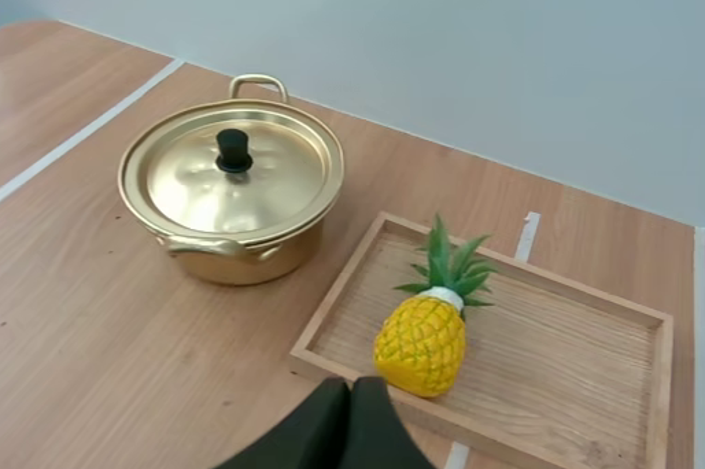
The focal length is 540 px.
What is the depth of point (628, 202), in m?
0.549
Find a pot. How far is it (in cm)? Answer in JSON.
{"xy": [242, 261], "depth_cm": 37.1}
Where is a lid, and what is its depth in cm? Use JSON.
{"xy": [284, 172], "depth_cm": 41.7}
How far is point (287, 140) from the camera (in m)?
0.445
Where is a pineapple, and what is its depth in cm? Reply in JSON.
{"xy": [423, 340], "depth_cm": 34.1}
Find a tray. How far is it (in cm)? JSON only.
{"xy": [561, 361], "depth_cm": 40.9}
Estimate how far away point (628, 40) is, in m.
0.441
